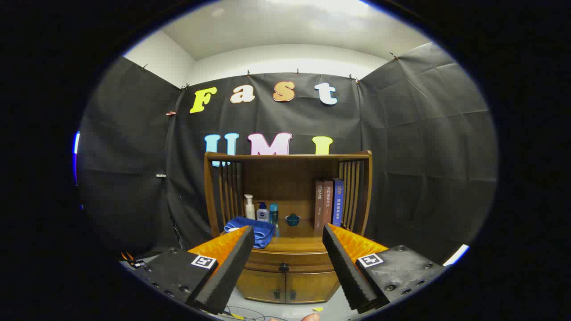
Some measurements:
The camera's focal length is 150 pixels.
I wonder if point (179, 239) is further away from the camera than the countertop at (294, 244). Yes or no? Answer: Yes.
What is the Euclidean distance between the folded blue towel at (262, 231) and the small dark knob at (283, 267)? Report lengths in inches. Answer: 7.2 inches.
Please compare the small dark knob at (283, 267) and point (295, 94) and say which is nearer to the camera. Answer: The small dark knob at (283, 267).
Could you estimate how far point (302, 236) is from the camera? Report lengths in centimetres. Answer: 55.9 centimetres.
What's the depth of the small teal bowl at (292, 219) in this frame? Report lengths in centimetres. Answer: 66.3 centimetres.
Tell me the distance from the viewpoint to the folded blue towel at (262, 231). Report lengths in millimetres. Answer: 499 millimetres.
